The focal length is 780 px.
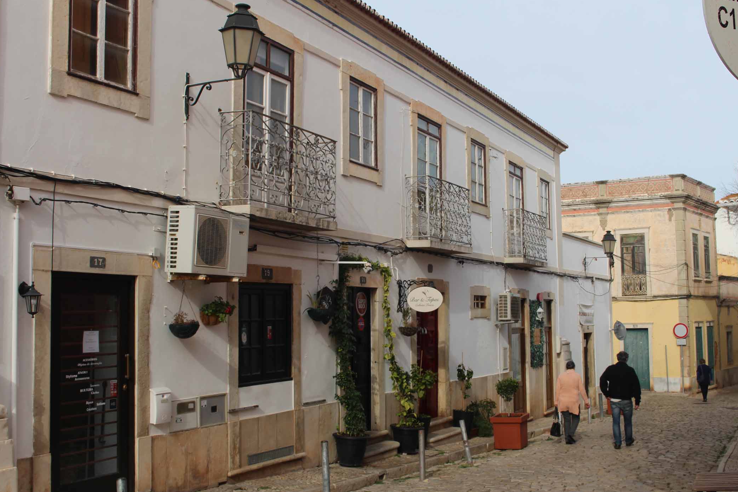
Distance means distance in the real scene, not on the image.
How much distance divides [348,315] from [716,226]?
31.9 meters

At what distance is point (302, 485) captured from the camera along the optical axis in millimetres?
9017

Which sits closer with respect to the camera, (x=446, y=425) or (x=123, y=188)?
(x=123, y=188)

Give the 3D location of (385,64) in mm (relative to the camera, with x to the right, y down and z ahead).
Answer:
(274, -2986, 12861)

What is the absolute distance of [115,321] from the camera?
7.80 meters

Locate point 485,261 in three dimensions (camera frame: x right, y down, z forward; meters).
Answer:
(2.41, 0.32, 16.11)

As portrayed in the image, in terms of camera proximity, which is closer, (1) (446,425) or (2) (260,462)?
(2) (260,462)

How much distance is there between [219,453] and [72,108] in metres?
4.02

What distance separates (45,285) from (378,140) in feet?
21.4

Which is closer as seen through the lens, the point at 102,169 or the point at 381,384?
the point at 102,169

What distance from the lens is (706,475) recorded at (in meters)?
6.62

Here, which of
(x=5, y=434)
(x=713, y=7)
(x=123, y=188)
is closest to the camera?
(x=713, y=7)

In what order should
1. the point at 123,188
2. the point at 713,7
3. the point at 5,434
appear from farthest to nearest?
the point at 123,188, the point at 5,434, the point at 713,7

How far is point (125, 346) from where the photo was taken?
784 cm

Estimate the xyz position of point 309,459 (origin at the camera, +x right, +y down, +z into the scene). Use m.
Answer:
(-0.77, 2.79, 10.19)

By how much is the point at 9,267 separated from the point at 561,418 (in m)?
10.4

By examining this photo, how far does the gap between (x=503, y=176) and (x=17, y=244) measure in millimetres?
12508

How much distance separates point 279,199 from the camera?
9521 millimetres

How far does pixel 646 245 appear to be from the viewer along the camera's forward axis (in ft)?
101

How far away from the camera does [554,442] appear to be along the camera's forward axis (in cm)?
1402

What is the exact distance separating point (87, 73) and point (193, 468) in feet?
13.8

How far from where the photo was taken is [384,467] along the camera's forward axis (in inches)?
421

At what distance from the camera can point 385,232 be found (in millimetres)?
12483
